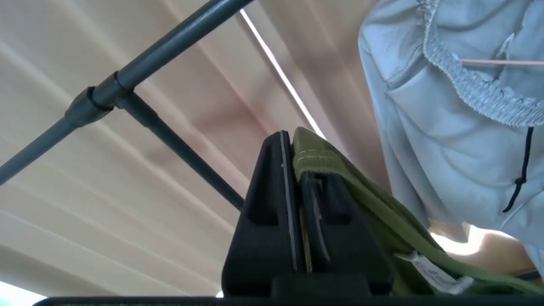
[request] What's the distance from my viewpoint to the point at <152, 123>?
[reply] 364 millimeters.
